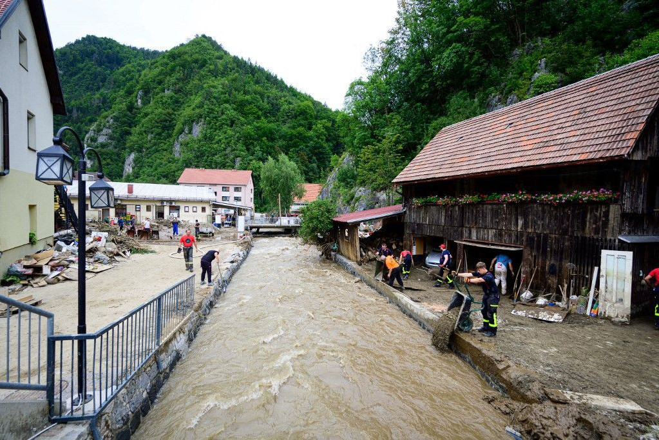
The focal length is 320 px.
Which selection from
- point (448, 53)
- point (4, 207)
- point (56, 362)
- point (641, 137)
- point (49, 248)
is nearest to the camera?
point (56, 362)

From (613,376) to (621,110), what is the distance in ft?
24.4

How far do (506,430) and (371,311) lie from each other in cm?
613

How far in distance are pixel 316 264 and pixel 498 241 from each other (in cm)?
1089

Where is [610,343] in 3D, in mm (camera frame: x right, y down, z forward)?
(6260, 2750, 7039)

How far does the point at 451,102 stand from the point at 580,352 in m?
21.2

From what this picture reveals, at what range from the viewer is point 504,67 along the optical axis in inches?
882

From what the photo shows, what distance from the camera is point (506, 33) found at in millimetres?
23141

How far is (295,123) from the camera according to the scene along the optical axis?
75875 mm

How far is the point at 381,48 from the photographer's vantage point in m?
32.9

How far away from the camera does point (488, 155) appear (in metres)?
12.3

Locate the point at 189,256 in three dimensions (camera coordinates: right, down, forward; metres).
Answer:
(-6.15, 1.59, 13.83)

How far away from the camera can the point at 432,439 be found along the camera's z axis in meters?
4.95

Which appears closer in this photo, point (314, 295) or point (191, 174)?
point (314, 295)

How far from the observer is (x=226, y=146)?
230 feet

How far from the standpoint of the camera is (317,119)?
79.9m

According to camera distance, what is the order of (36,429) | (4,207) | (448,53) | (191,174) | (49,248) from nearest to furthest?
(36,429)
(4,207)
(49,248)
(448,53)
(191,174)

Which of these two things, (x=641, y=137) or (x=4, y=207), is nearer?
(x=641, y=137)

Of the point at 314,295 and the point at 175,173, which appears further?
the point at 175,173

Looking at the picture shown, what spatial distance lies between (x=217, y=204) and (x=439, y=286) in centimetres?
3567

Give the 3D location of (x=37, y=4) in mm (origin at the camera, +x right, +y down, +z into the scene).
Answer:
(-11254, -8286, 12180)

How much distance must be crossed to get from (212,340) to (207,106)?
255 ft

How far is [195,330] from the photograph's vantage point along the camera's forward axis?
8523 mm
